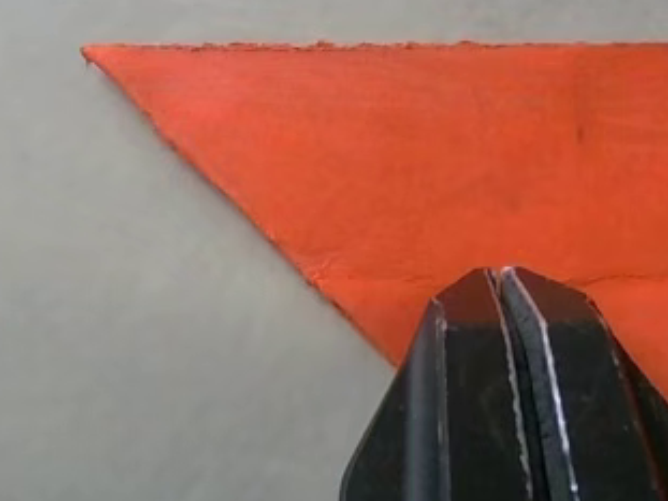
the point at <654, 338> camera depth (centimetres) ... 9.6
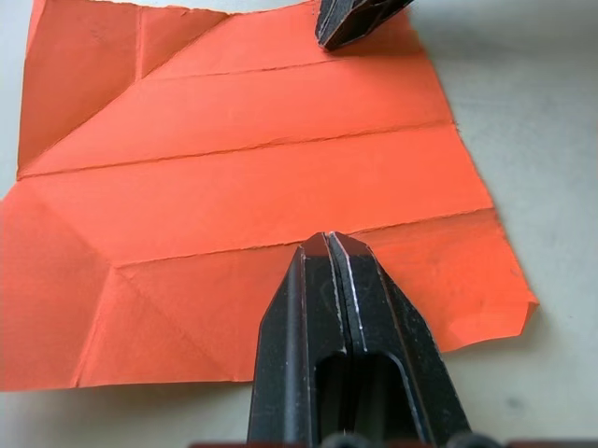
the point at <490, 39> camera depth (centimetres) ... 14.9
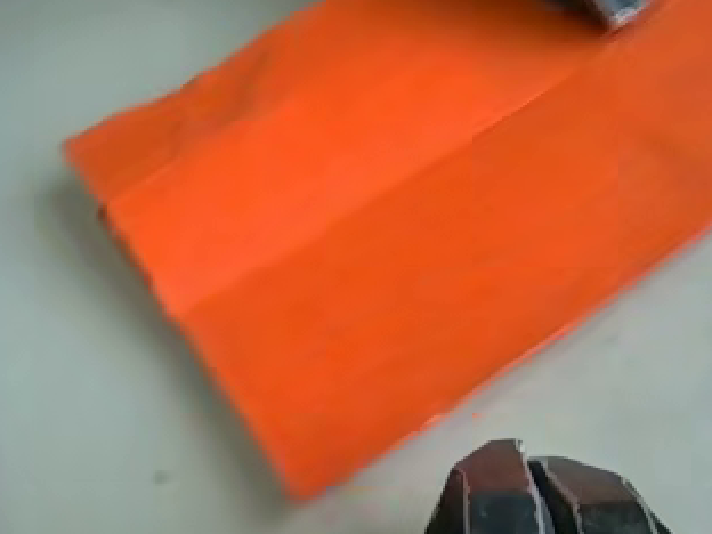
the point at <557, 418> camera depth (centimetres) ... 11.5
